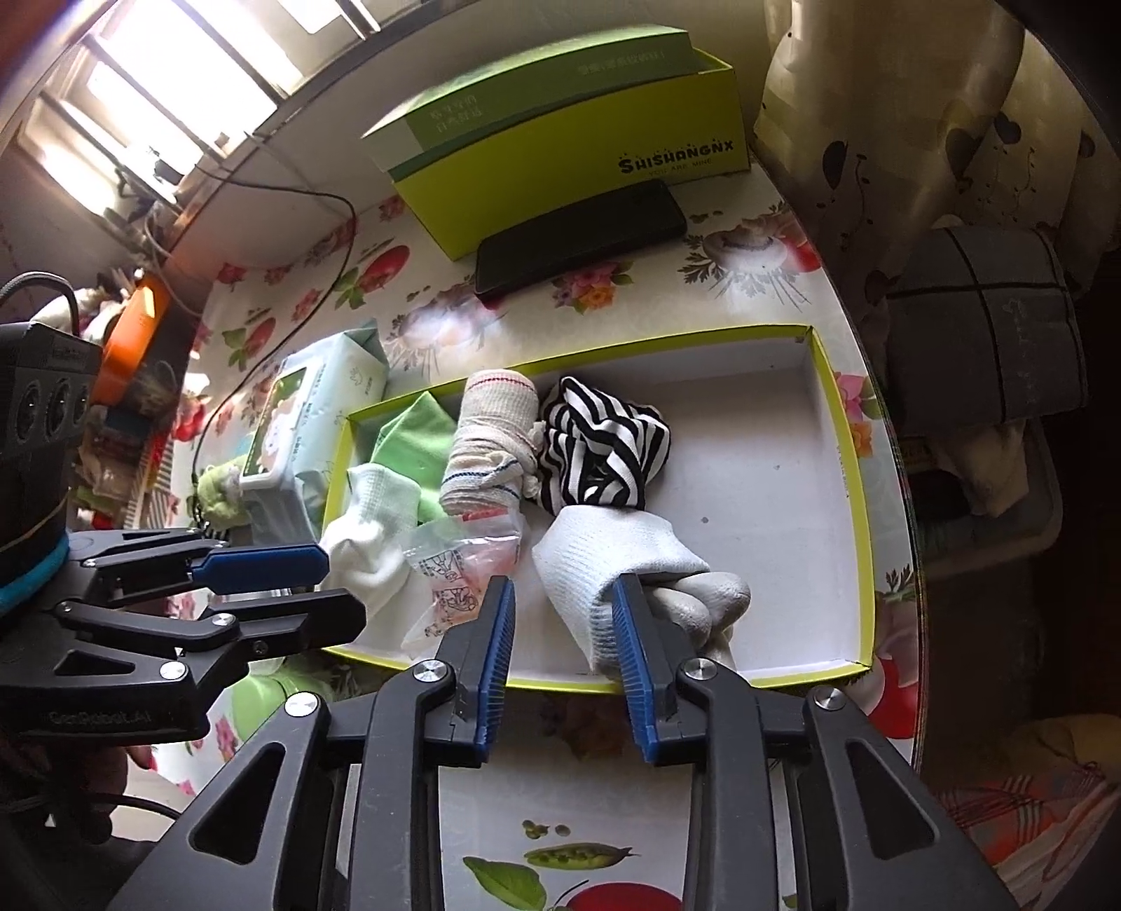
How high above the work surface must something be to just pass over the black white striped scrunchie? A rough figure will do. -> Its top is 45 mm up.
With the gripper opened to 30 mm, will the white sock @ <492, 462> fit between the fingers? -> no
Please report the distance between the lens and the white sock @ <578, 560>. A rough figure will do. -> It's roughly 145 mm from the lens.
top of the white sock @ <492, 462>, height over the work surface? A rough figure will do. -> It reaches 52 mm.
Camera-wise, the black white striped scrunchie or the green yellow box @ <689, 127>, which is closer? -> The black white striped scrunchie is closer to the camera.
